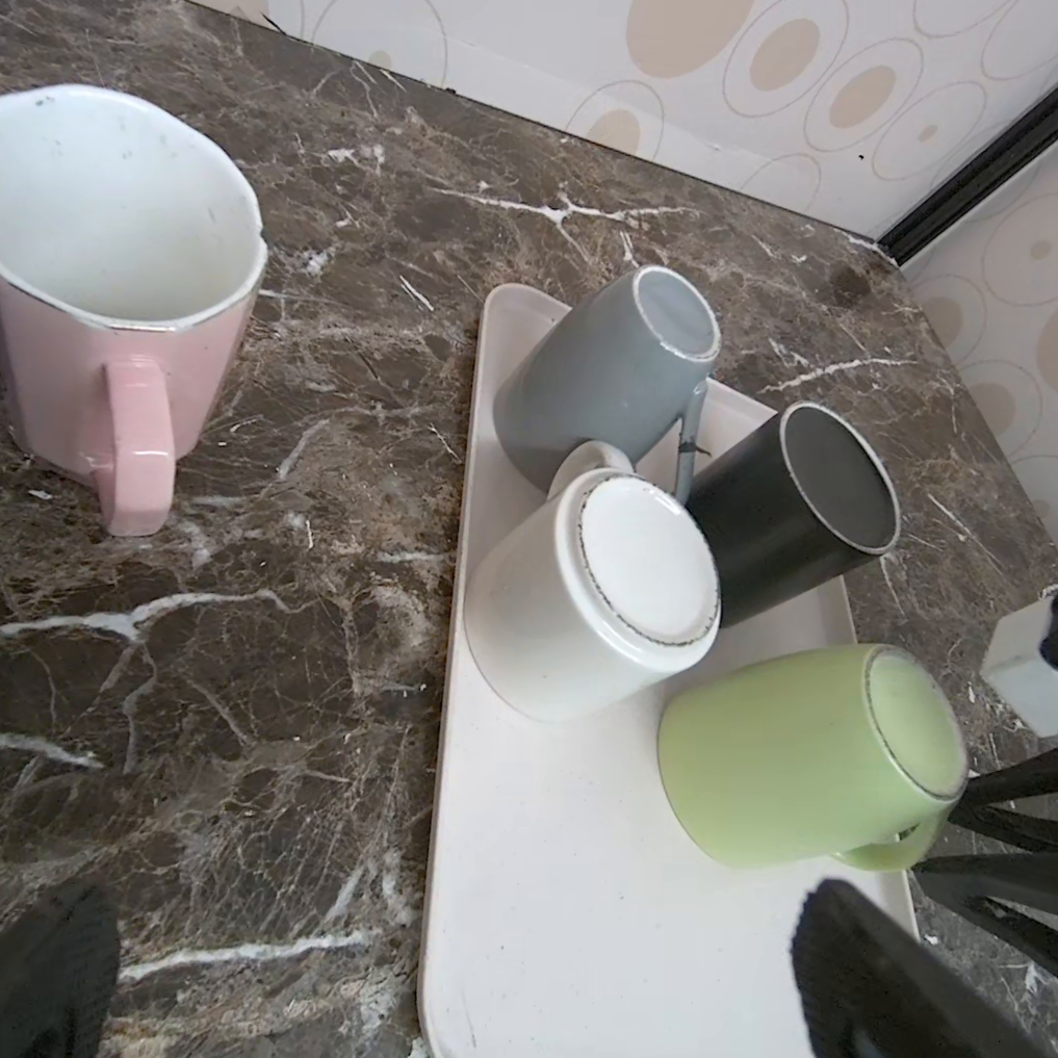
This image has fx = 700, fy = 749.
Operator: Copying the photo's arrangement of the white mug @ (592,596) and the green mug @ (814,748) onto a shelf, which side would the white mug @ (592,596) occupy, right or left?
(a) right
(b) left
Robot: b
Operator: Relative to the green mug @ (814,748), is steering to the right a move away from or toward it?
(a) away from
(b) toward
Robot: b
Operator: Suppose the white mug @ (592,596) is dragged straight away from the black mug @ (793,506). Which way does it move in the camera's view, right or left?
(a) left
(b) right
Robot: a
